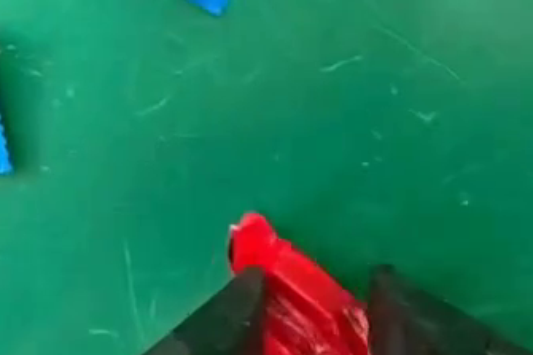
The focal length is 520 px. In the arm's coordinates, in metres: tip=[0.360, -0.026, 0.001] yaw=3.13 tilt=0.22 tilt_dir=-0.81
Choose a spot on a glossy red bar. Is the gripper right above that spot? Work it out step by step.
Glossy red bar: pixel (315, 354)
Where the gripper would land: (317, 289)
Offset right in the image ≈ 0.000 m
Offset up in the image ≈ -0.013 m
Image right, in the arm's axes = (cos(yaw), sin(yaw)) = (cos(3.13), sin(3.13)) = (-1.000, 0.012)
Image up, in the arm's axes = (-sin(yaw), cos(yaw)) = (-0.012, -1.000)
Move = offset right * image right + offset up * image up = 0.000 * (-1.000, 0.012) + (-0.013) * (-0.012, -1.000) = (0.000, 0.013) m
Goal = tip + move = (0.360, -0.026) + (0.000, 0.013) = (0.360, -0.013) m
Distance to move = sqrt(0.000^2 + 0.013^2) = 0.013 m
Lined up (within 0.02 m)? 0.013 < 0.02, so yes
